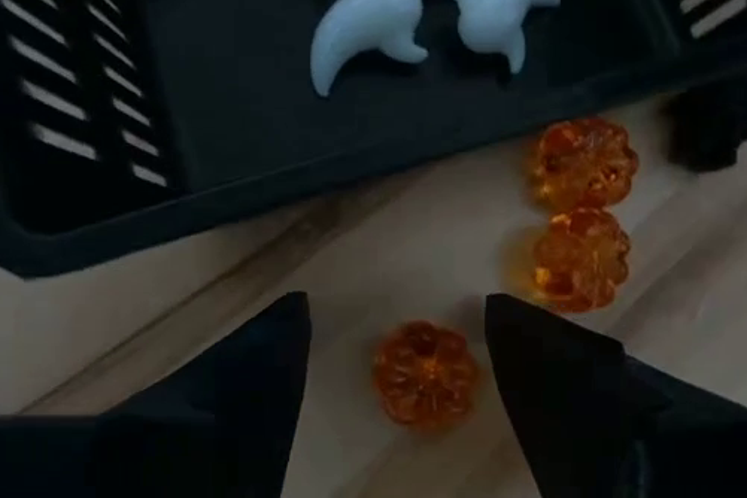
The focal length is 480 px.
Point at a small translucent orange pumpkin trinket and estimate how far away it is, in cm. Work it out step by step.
Location: (425, 366)
Edge pixels: (374, 359), (473, 392)
Size in pixels = √((473 - 374)² + (392 - 359)²) = 104 px
Physical size ≈ 2.3 cm
Distance = focal length × physical size / size in pixels = 480 × 2.3 / 104 = 10.6 cm
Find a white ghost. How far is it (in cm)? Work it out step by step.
Location: (369, 21)
Edge pixels: (313, 40), (421, 1)
Size in pixels = √((421 - 313)² + (40 - 1)²) = 115 px
Physical size ≈ 2.5 cm
Distance = focal length × physical size / size in pixels = 480 × 2.5 / 115 = 10.4 cm
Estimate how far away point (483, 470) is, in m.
0.11
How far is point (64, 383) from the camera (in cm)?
10.2
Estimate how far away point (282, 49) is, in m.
0.11
